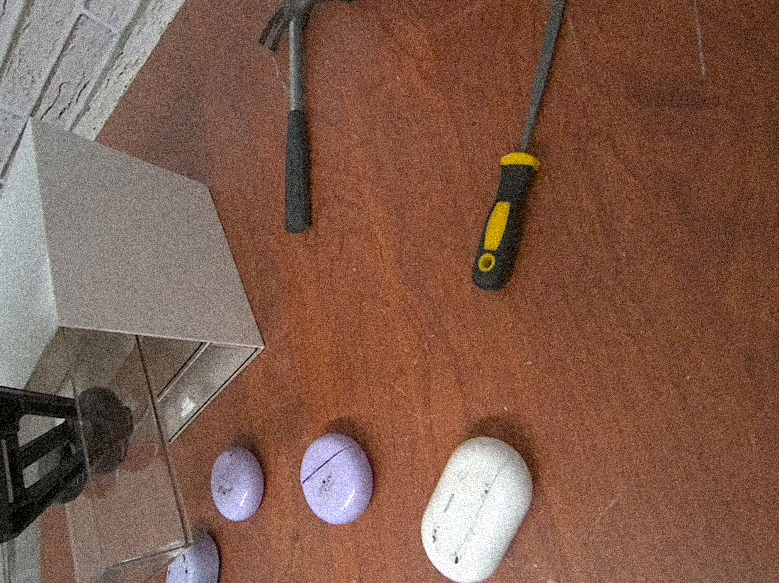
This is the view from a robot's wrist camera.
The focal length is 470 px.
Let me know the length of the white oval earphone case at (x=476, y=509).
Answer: 0.065 m
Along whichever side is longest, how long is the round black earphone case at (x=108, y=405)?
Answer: 0.048 m
